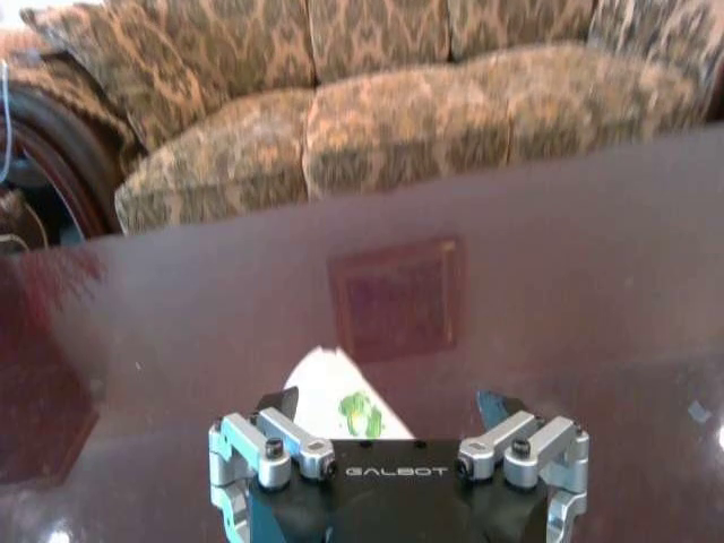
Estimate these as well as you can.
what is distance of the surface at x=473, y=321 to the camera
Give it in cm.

Approximately 41.5 cm.

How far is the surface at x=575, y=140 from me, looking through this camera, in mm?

Approximately 958 mm.

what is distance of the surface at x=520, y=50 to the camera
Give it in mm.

Approximately 1380 mm.

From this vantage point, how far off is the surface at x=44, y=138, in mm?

Approximately 956 mm.

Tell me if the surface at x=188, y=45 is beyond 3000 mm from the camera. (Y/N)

N.

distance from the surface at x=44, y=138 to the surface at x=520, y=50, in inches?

Approximately 60.3 in.

